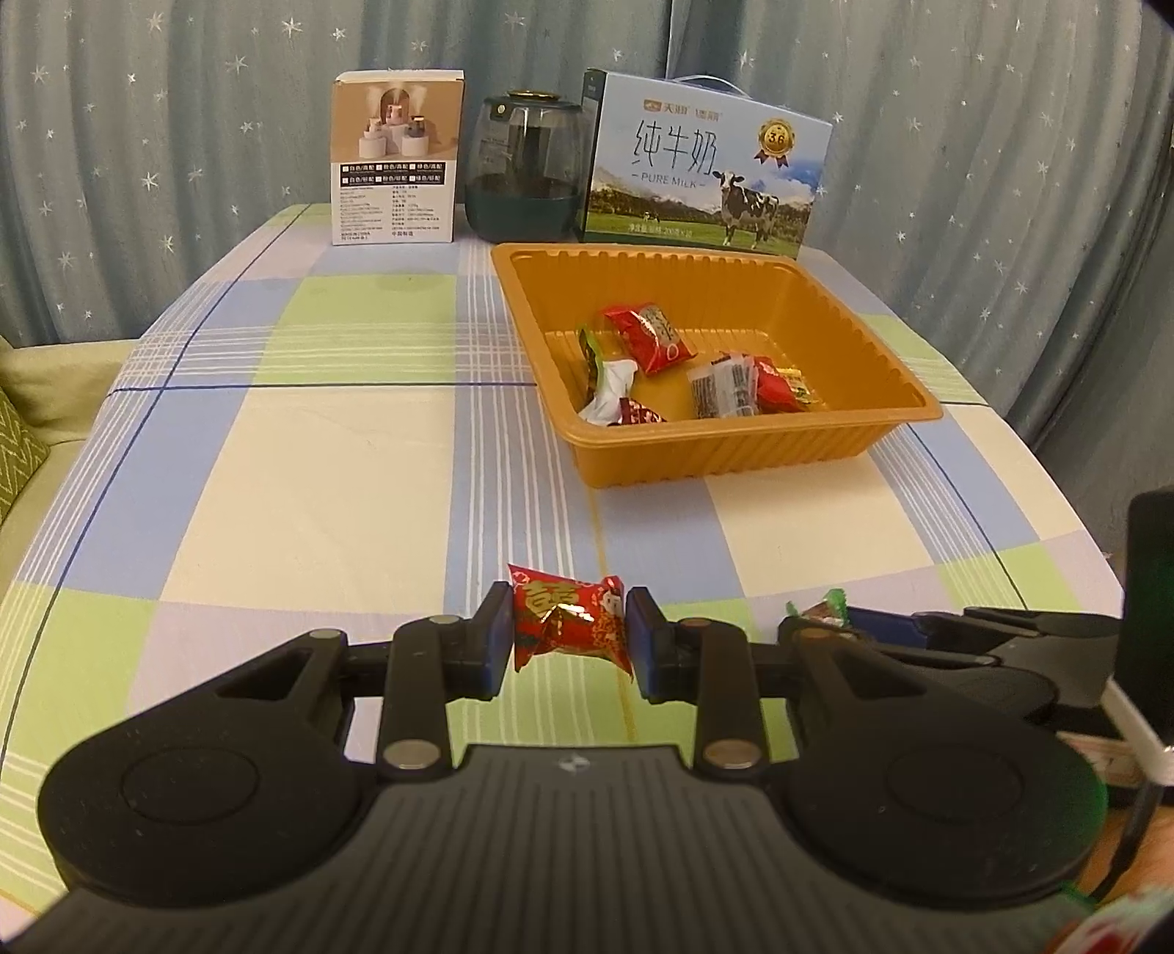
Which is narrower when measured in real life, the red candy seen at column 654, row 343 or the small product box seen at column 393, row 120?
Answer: red candy
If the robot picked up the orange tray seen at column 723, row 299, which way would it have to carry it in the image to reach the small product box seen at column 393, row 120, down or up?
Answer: up
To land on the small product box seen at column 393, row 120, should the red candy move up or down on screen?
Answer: up
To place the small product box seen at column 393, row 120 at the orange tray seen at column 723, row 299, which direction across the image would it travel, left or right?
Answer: right
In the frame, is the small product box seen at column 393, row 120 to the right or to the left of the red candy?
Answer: left
